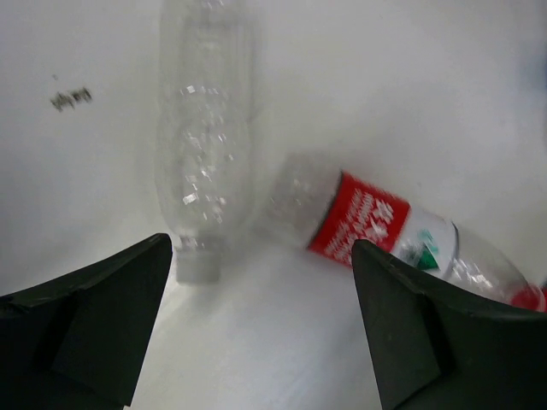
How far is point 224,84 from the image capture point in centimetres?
27.5

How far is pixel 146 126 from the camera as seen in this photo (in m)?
0.27

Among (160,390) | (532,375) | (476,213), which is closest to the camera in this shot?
(532,375)

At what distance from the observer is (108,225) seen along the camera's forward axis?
0.833 feet

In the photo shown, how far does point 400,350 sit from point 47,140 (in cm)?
28.2

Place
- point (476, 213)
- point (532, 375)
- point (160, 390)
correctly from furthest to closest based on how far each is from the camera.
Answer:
1. point (476, 213)
2. point (160, 390)
3. point (532, 375)

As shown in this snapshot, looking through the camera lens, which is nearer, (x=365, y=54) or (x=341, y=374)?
(x=341, y=374)

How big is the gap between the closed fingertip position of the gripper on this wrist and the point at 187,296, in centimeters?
13.0

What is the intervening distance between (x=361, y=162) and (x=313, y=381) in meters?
0.18

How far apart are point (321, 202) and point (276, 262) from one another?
0.07 metres

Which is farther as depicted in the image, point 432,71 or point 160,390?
point 432,71

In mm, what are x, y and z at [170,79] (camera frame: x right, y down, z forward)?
(-84, -104, 271)

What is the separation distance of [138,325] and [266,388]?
17.1 cm

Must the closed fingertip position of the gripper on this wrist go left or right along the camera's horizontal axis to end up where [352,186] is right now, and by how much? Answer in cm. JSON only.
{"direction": "right", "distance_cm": 5.7}

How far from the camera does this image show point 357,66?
28.8 centimetres

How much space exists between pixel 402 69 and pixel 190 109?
186 millimetres

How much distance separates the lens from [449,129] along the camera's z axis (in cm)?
29.1

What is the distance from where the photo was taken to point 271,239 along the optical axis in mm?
265

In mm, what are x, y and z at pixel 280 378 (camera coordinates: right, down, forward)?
(6, 130, 254)

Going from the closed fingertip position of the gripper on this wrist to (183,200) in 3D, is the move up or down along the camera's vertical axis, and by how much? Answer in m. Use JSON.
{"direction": "up", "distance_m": 0.023}

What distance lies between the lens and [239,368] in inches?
9.92

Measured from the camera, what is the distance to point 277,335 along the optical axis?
257 mm

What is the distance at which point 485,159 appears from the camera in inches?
11.45

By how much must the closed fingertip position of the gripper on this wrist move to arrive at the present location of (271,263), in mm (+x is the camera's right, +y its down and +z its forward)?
(4, 27, 113)

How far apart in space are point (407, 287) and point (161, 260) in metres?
0.10

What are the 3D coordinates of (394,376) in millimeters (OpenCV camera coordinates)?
(36, 50, 99)
